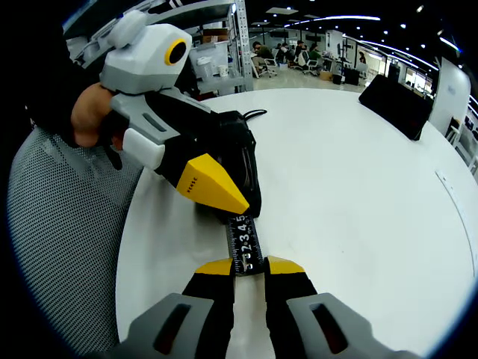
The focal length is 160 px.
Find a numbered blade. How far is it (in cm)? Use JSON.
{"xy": [243, 240], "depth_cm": 11.9}
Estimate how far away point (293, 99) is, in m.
0.359
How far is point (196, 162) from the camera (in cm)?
10.0
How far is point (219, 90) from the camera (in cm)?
82.8
